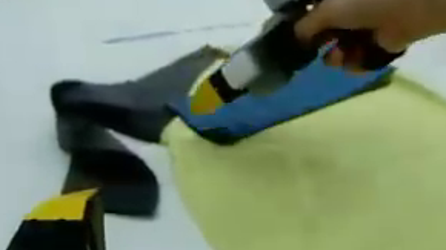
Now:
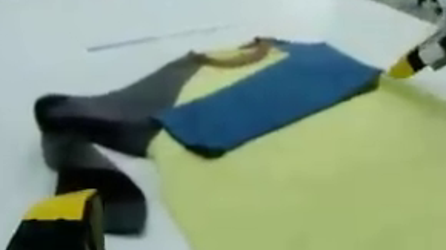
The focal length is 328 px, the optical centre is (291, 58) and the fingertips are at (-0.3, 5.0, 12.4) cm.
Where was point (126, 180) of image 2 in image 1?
[140, 163]
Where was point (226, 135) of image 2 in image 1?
[240, 124]
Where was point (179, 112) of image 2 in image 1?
[193, 102]
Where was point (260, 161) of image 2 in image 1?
[272, 150]
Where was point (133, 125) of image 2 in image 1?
[147, 112]
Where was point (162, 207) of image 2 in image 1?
[174, 191]
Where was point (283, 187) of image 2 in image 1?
[294, 176]
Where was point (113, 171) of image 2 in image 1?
[126, 154]
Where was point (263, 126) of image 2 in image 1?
[277, 116]
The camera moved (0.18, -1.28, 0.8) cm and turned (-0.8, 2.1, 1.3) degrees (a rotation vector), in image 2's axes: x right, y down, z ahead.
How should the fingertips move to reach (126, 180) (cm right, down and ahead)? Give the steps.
Same point in image 1: (140, 163)
Lens distortion: too large to triangulate
Depth ~ 23.3 cm
Right of the camera ~ -13.6 cm
Down from the camera ~ 10.1 cm
Offset = (right, down, depth) - fingertips = (-13.6, 10.1, 23.3) - (-0.3, 5.0, 12.4) = (-13.3, 5.1, 10.9) cm
Between the fingers? no
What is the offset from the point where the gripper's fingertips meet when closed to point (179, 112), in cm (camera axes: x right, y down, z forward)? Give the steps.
Same point in image 1: (193, 102)
Lens distortion: too large to triangulate
Depth ~ 33.7 cm
Right of the camera ~ -12.2 cm
Down from the camera ~ 5.9 cm
Offset = (right, down, depth) - fingertips = (-12.2, 5.9, 33.7) - (-0.3, 5.0, 12.4) = (-11.9, 0.9, 21.3) cm
Between the fingers? no
